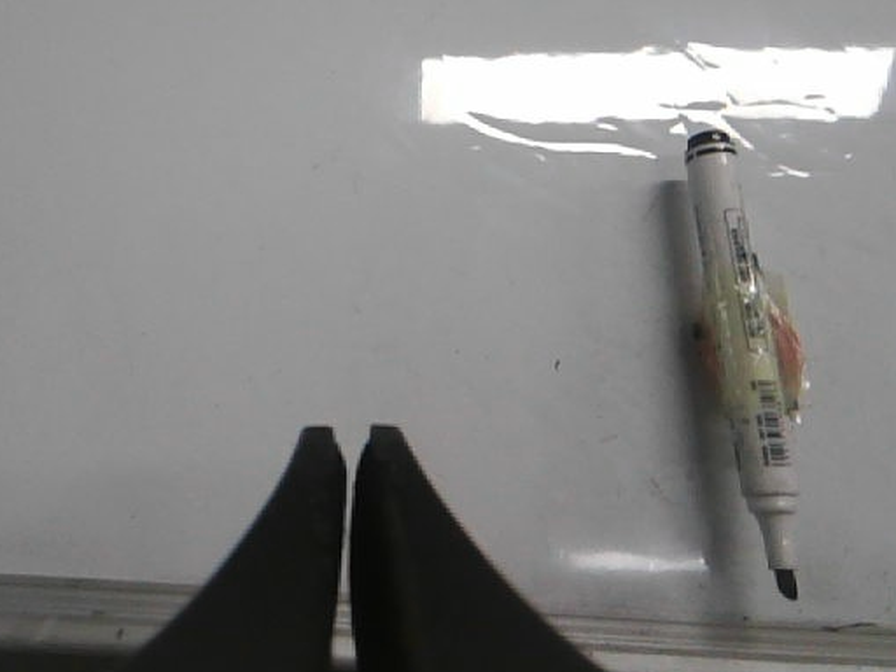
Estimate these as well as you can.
Projected onto the approach axis, the distance from the fingertips to the white marker comes to fourteen centimetres.
The off-center distance of the white marker from the gripper centerline is twelve centimetres to the right.
